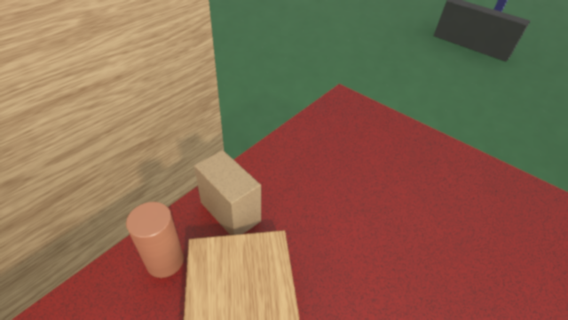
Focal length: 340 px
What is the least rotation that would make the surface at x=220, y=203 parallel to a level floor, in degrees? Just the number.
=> 90
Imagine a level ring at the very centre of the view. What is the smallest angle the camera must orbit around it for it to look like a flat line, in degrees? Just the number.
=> 45
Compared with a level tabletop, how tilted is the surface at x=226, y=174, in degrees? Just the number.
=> 0
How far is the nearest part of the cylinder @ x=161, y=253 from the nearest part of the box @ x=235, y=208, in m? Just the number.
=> 0.051
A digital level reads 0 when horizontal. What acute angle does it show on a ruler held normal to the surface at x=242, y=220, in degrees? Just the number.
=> 0
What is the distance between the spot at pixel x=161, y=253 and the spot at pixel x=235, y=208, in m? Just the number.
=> 0.080
